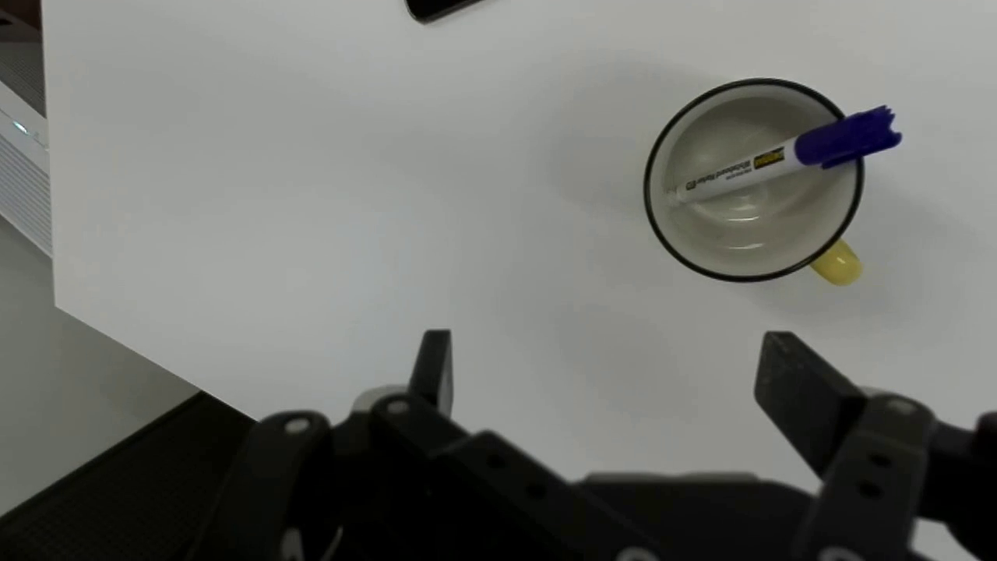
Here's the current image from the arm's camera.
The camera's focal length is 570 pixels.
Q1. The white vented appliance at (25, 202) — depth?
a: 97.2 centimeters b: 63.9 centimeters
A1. a: 97.2 centimeters

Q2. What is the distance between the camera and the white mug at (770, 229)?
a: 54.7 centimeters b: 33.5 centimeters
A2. b: 33.5 centimeters

